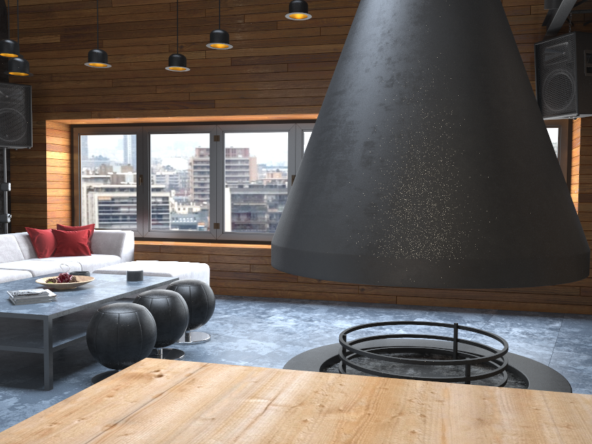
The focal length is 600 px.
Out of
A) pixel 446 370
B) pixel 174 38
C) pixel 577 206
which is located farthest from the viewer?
pixel 174 38

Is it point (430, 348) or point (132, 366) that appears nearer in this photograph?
point (132, 366)

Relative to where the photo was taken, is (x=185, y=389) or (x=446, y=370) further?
(x=446, y=370)

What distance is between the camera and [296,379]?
1308 mm

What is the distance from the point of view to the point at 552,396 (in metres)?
1.20

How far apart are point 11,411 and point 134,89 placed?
4475 mm

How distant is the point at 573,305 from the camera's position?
5.69m

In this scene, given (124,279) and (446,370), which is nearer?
(446,370)

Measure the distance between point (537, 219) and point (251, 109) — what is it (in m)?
4.92

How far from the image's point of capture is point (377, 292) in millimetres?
6194

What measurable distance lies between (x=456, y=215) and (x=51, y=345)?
2.60 m

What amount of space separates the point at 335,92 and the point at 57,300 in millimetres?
2561

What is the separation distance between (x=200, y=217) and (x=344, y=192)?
5411 mm

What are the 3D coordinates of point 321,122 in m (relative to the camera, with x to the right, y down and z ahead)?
(0.09, -0.36, 2.20)

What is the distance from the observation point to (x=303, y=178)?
217cm

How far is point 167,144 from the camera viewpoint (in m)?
7.28

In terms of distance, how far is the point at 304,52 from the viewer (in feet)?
20.6

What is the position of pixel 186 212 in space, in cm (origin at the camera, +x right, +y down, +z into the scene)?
(-131, -11, 725)

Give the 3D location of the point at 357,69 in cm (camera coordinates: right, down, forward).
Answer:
(21, -53, 210)

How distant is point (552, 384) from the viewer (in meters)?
2.23

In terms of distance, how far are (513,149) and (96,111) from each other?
5.98 metres

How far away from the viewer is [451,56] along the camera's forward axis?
197 cm

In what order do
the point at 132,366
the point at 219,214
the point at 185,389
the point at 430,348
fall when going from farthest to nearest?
1. the point at 219,214
2. the point at 430,348
3. the point at 132,366
4. the point at 185,389
